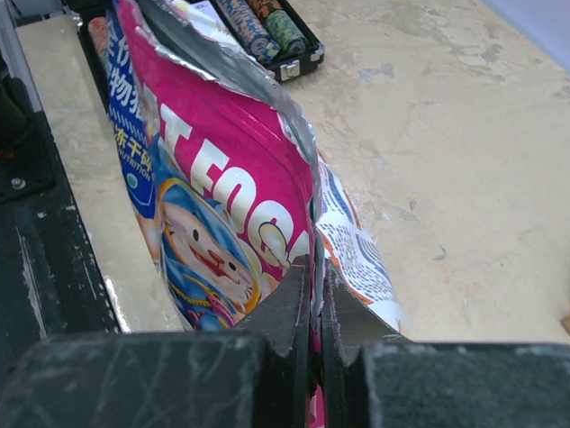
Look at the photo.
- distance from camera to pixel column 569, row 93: 54.0 cm
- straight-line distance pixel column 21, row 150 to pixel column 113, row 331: 26.7 cm
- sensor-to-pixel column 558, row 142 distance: 49.7 cm
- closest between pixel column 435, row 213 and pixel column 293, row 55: pixel column 435, row 213
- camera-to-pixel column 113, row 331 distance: 40.2 cm
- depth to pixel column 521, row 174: 47.4 cm
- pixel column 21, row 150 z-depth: 50.6 cm
